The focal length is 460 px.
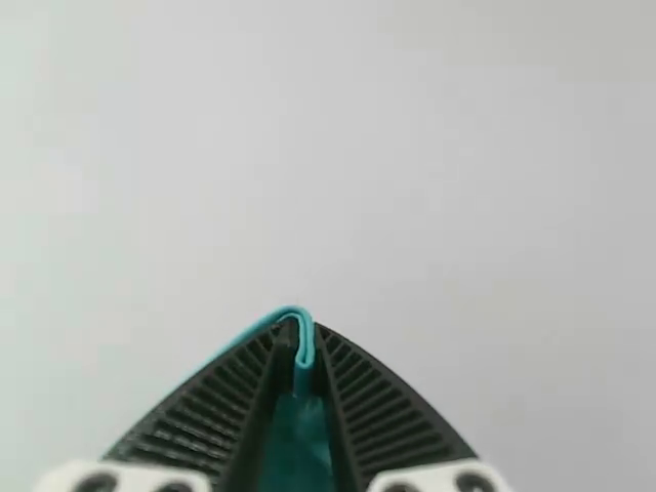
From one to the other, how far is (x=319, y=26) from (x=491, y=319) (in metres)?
0.297

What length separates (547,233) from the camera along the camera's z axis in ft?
1.273

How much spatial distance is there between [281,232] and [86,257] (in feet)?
0.538

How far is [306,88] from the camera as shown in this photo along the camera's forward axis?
1.347 ft

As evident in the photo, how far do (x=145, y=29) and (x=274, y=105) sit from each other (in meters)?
0.138

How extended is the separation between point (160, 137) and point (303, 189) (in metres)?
0.134

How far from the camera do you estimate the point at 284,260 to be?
0.386 m

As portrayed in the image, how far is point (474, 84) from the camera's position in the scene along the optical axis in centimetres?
41.0

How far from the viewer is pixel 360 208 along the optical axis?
39.3 centimetres

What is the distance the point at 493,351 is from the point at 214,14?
0.381 metres

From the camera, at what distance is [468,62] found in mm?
412

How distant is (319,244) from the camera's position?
38.8cm

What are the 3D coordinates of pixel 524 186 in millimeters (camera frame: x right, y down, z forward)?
(158, -52, 395)

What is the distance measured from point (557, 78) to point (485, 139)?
8.6cm

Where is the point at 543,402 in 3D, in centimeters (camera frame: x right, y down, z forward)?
(16.2, 12.3, 36.7)

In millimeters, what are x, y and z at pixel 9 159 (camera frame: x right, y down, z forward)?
(-287, -76, 404)

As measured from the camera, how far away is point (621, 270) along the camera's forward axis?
382mm

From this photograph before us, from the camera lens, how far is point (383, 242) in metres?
0.387
